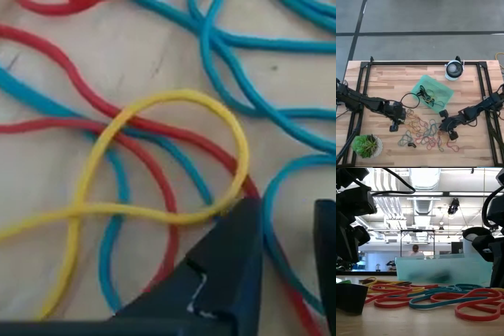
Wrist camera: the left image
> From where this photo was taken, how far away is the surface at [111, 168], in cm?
Looks like 11 cm.
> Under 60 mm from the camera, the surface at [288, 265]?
no
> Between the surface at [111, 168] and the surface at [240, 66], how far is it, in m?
Straight line: 0.04 m.
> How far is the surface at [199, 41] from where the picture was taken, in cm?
Approximately 12 cm.
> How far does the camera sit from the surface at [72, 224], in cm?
It's roughly 11 cm from the lens.
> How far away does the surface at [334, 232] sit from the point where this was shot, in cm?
Roughly 9 cm from the viewpoint.
